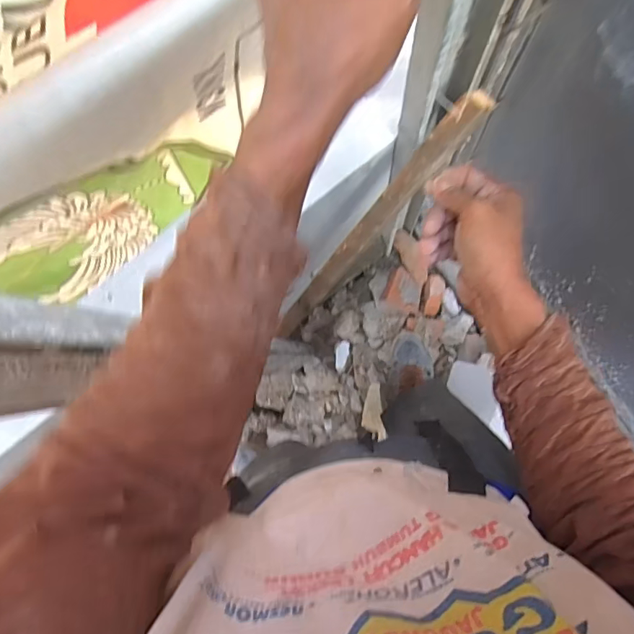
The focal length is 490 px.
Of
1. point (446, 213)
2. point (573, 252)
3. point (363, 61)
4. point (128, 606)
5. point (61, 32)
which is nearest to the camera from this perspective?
point (128, 606)

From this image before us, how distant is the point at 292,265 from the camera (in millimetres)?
278

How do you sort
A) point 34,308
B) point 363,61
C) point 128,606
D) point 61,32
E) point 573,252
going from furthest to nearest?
point 573,252
point 61,32
point 34,308
point 363,61
point 128,606

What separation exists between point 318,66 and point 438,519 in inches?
10.87

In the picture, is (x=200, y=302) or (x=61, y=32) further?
(x=61, y=32)

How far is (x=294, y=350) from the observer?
100.8 centimetres

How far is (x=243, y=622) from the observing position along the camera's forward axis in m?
0.272

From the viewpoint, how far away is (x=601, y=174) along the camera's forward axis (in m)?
0.665

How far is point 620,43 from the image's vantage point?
18.93 inches

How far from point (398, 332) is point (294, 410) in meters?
0.383

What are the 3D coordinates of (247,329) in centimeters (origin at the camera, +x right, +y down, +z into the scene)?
(-3.7, 0.7, 26.7)

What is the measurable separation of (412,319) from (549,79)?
0.821m

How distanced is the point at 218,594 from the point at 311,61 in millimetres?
293

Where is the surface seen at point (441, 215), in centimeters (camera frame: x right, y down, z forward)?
(11.0, -8.8, 41.9)

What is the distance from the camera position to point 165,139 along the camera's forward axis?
672 millimetres

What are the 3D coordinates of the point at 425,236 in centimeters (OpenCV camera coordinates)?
(9.6, -7.1, 42.2)

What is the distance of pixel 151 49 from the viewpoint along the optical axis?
17.92 inches

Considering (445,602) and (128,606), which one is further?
(445,602)

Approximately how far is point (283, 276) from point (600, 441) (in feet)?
0.834

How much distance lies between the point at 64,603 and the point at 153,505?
5.8cm

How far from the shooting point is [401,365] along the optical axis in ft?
4.302

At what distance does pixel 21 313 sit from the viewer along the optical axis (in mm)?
282

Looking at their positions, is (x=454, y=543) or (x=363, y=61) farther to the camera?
(x=454, y=543)
